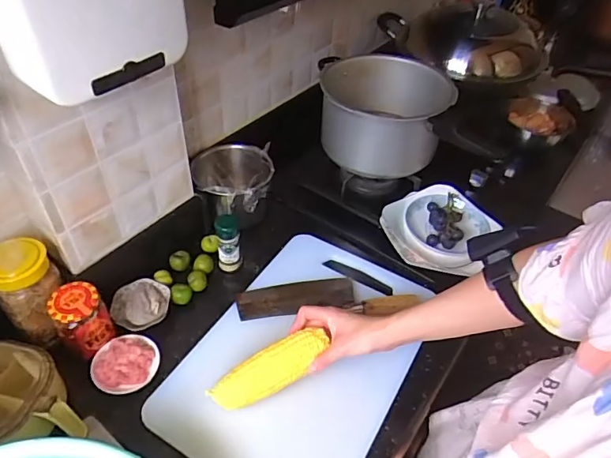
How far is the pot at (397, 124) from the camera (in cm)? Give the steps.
Edges: (322, 101), (457, 101)
Actual span ≈ 28.2 cm
Apparent span = 457 − 322 = 135 px
Focal length ≈ 470 px
Distance = focal length × actual span / apparent span = 470 × 28.2 / 135 = 98.2 cm
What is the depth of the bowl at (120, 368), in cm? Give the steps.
Edges: (90, 364), (159, 364)
Actual span ≈ 10.3 cm
Apparent span = 159 − 90 = 69 px
Distance = focal length × actual span / apparent span = 470 × 10.3 / 69 = 70.2 cm
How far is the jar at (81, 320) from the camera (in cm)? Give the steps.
Edges: (60, 286), (95, 354)
Actual span ≈ 11.3 cm
Apparent span = √((95 − 60)² + (354 − 286)²) = 76 px
Distance = focal length × actual span / apparent span = 470 × 11.3 / 76 = 69.9 cm
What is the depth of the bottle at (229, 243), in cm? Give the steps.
Edges: (224, 213), (231, 272)
Actual span ≈ 10.4 cm
Apparent span = √((231 − 224)² + (272 − 213)²) = 59 px
Distance = focal length × actual span / apparent span = 470 × 10.4 / 59 = 82.8 cm
